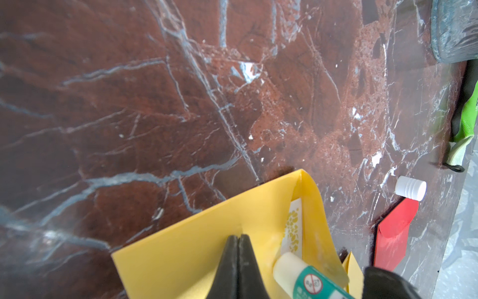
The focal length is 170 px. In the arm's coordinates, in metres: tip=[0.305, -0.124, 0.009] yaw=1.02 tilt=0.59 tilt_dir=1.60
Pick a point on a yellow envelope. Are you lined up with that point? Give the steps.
Yellow envelope: pixel (194, 254)
Going straight down, the gripper lands at: (234, 238)
Offset right in the image ≈ -0.024 m
Offset up in the image ≈ 0.001 m
Image right, in the arm's axes = (cos(yaw), sin(yaw)) = (cos(1.02), sin(1.02)) = (0.523, 0.852)
Image up, in the arm's axes = (-sin(yaw), cos(yaw)) = (-0.852, 0.523)
Move = offset right * image right + offset up * image up = -0.024 * (0.523, 0.852) + 0.001 * (-0.852, 0.523) = (-0.013, -0.020) m
Goal = tip + move = (0.305, -0.124) + (-0.013, -0.020) = (0.292, -0.144) m
Distance to move = sqrt((-0.013)^2 + (-0.020)^2) = 0.024 m
Lined up (within 0.02 m)? 0.024 >= 0.02, so no
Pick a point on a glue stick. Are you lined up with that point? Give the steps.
Glue stick: pixel (305, 276)
Going straight down, the gripper lands at: (234, 238)
Offset right in the image ≈ 0.036 m
Offset up in the image ≈ -0.022 m
Image right, in the arm's axes = (cos(yaw), sin(yaw)) = (cos(1.02), sin(1.02)) = (0.523, 0.852)
Image up, in the arm's axes = (-sin(yaw), cos(yaw)) = (-0.852, 0.523)
Move = offset right * image right + offset up * image up = 0.036 * (0.523, 0.852) + (-0.022) * (-0.852, 0.523) = (0.038, 0.019) m
Goal = tip + move = (0.305, -0.124) + (0.038, 0.019) = (0.343, -0.105) m
Distance to move = sqrt(0.038^2 + 0.019^2) = 0.042 m
Lined up (within 0.02 m)? 0.042 >= 0.02, so no
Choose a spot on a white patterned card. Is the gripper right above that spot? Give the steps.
White patterned card: pixel (293, 228)
Going straight down, the gripper lands at: (234, 238)
Offset right in the image ≈ 0.047 m
Offset up in the image ≈ -0.008 m, ignoring height (the point only appears above the landing spot because of the viewpoint)
Image right, in the arm's axes = (cos(yaw), sin(yaw)) = (cos(1.02), sin(1.02)) = (0.523, 0.852)
Image up, in the arm's axes = (-sin(yaw), cos(yaw)) = (-0.852, 0.523)
Move = offset right * image right + offset up * image up = 0.047 * (0.523, 0.852) + (-0.008) * (-0.852, 0.523) = (0.031, 0.036) m
Goal = tip + move = (0.305, -0.124) + (0.031, 0.036) = (0.336, -0.088) m
Distance to move = sqrt(0.031^2 + 0.036^2) = 0.048 m
Lined up (within 0.02 m)? 0.048 >= 0.02, so no
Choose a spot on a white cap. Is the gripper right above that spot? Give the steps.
White cap: pixel (411, 187)
Going straight down, the gripper lands at: (234, 238)
Offset right in the image ≈ 0.235 m
Offset up in the image ≈ -0.012 m, ignoring height (the point only appears above the landing spot because of the viewpoint)
Image right, in the arm's axes = (cos(yaw), sin(yaw)) = (cos(1.02), sin(1.02)) = (0.523, 0.852)
Image up, in the arm's axes = (-sin(yaw), cos(yaw)) = (-0.852, 0.523)
Move = offset right * image right + offset up * image up = 0.235 * (0.523, 0.852) + (-0.012) * (-0.852, 0.523) = (0.133, 0.194) m
Goal = tip + move = (0.305, -0.124) + (0.133, 0.194) = (0.438, 0.070) m
Distance to move = sqrt(0.133^2 + 0.194^2) = 0.235 m
Lined up (within 0.02 m)? 0.235 >= 0.02, so no
